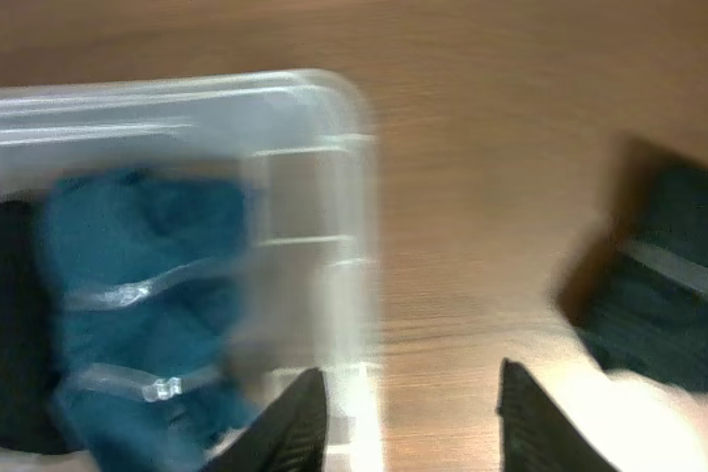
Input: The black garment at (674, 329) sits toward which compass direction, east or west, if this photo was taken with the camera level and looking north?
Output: east
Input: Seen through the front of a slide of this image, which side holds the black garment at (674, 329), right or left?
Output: right
